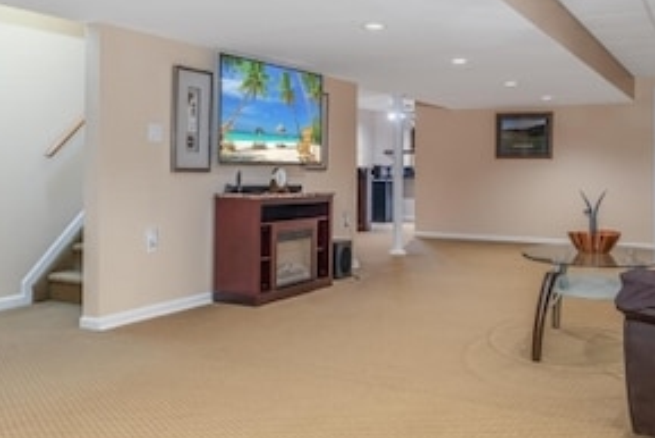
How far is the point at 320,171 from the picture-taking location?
6792mm

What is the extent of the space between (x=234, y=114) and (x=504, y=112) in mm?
5287

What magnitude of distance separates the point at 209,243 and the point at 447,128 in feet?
18.4

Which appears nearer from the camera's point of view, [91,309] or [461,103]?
[91,309]

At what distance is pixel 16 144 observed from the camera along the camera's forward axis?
16.7ft

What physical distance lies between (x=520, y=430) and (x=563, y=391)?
578mm

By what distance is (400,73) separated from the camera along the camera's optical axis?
261 inches

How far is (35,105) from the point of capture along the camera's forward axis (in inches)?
203

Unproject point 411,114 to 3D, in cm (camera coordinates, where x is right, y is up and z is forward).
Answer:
(140, 178, 1207)

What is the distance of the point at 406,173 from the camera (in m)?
13.1

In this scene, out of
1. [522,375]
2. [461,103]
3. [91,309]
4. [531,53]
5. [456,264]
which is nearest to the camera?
[522,375]

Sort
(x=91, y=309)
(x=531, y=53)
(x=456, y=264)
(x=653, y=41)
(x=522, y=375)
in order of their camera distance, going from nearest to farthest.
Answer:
(x=522, y=375), (x=91, y=309), (x=531, y=53), (x=653, y=41), (x=456, y=264)

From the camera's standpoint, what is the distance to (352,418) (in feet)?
9.71

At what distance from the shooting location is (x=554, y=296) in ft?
13.4

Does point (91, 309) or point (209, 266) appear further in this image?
point (209, 266)

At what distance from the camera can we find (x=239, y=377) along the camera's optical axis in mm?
3507

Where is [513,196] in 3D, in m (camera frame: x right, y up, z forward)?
(2.49, 0.33, 9.78)

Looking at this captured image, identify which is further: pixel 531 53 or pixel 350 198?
pixel 350 198

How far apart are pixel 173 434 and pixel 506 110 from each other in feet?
25.9

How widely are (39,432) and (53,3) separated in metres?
2.30

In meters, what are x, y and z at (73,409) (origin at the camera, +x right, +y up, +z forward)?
(-1.03, -0.76, 3.02)

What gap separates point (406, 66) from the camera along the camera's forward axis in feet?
20.4

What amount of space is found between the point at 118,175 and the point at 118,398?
5.90ft
